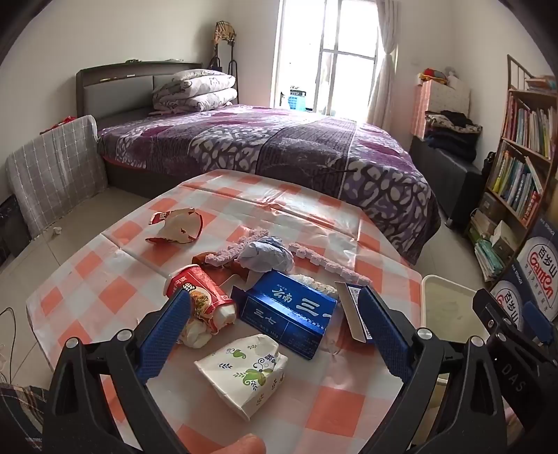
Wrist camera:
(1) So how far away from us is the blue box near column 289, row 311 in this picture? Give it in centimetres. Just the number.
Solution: 23.5
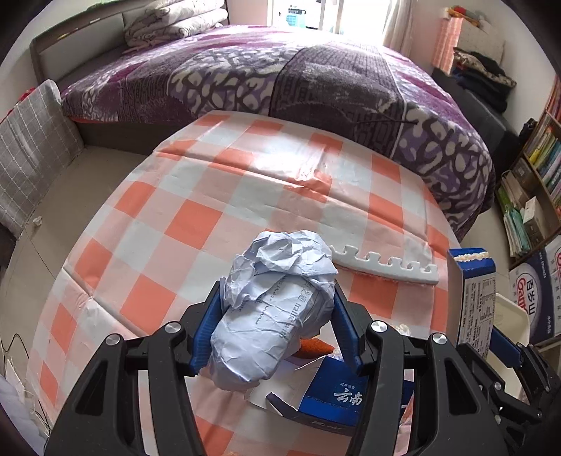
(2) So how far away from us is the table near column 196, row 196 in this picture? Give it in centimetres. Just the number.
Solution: 26.5
